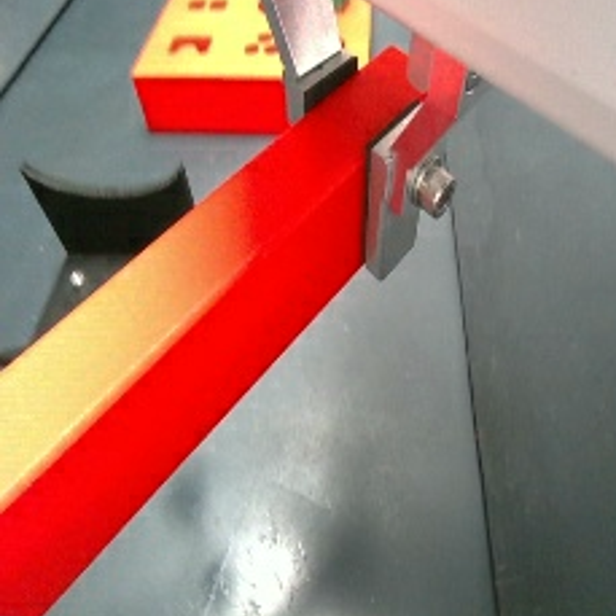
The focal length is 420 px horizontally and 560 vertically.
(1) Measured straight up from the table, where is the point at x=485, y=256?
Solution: 26 mm
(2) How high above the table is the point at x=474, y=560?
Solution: 0 mm
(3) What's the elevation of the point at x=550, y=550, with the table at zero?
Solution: 34 mm
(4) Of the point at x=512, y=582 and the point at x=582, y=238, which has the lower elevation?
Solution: the point at x=512, y=582
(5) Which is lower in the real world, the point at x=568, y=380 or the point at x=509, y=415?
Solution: the point at x=509, y=415
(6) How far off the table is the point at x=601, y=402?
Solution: 65 mm
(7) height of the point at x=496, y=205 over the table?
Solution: 37 mm
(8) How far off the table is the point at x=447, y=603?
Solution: 0 mm
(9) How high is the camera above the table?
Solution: 261 mm
